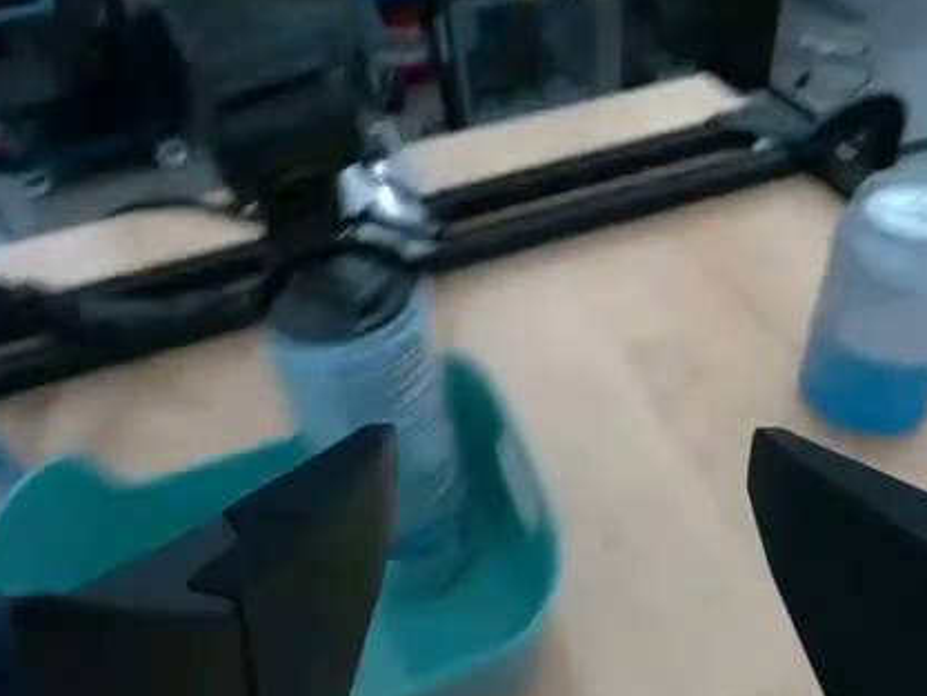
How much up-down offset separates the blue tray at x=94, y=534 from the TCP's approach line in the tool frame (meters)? down 0.140 m
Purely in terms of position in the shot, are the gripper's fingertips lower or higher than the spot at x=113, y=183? lower
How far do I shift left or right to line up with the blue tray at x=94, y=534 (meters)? left 0.192 m
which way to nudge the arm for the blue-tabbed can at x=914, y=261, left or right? right
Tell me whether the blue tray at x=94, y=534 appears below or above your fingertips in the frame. below
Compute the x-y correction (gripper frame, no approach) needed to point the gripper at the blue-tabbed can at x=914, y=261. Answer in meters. right 0.153 m and down 0.022 m
